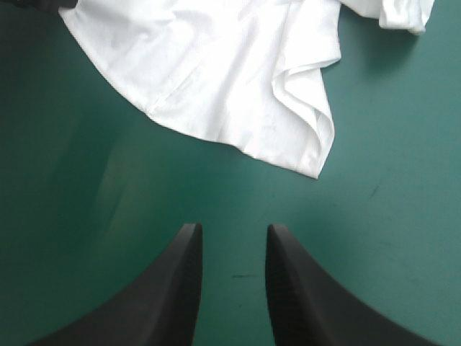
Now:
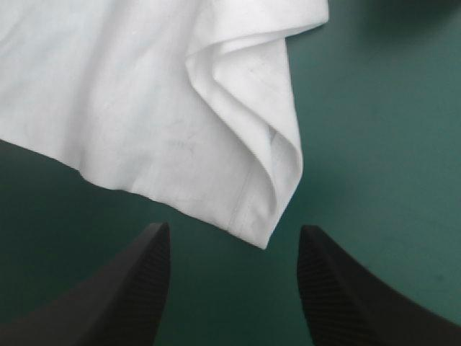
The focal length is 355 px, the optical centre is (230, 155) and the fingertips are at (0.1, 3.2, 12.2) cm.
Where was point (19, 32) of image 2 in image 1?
[190, 79]
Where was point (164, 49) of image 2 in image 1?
[259, 80]
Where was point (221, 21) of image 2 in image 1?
[288, 60]
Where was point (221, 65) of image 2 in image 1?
[288, 82]
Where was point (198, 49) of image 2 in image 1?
[277, 74]
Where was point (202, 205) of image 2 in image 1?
[281, 158]
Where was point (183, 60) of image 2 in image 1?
[269, 82]
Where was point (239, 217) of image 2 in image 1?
[302, 160]
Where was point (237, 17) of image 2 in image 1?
[295, 57]
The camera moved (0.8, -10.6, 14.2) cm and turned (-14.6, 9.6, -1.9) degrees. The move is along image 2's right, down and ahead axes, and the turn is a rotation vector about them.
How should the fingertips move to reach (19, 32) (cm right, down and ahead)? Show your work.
Same point in image 1: (190, 79)
Lens distortion: small
Without the rotation = (190, 79) rotated by (14.6, -9.6, 1.9) degrees = (125, -31)
Disparity in x = 125 - 19 = 106 px
Pixels from centre = 125 - 230 = -105 px
Depth = (focal length * move right - pixels from centre * move ahead) / disparity = (355 * 0.8 - (-105) * 14.2) / 106 = (284 - (-1491)) / 106 = 1775 / 106 = 16.7 cm
Right of the camera ~ -9.8 cm
Down from the camera ~ -5.7 cm
From the fingertips = (right, down, depth) - fingertips = (-9.8, -5.7, 16.7) - (0.1, 3.2, 12.2) = (-9.9, -8.9, 4.5) cm
Would the fingertips close on that exact spot? no
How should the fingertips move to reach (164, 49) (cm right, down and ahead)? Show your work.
Same point in image 1: (259, 80)
Lens distortion: small
Without the rotation = (259, 80) rotated by (14.6, -9.6, 1.9) degrees = (203, -22)
Disparity in y = -22 - 49 = -71 px
Pixels from centre = -22 - 155 = -177 px
Depth = (focal length * move down - pixels from centre * move ahead) / disparity = (355 * (-10.6) - (-177) * 14.2) / (-71) = (-3763 - (-2513.4)) / (-71) = -1249.6 / (-71) = 17.6 cm
Right of the camera = (x - centre x) * depth / focal length = (164 - 230) * 17.6 / 355 = -3.3 cm
Down from the camera = (y - centre y) * depth / focal length = (49 - 155) * 17.6 / 355 = -5.3 cm
From the fingertips = (right, down, depth) - fingertips = (-3.3, -5.3, 17.6) - (0.1, 3.2, 12.2) = (-3.4, -8.5, 5.4) cm
Would the fingertips close on that exact spot? no
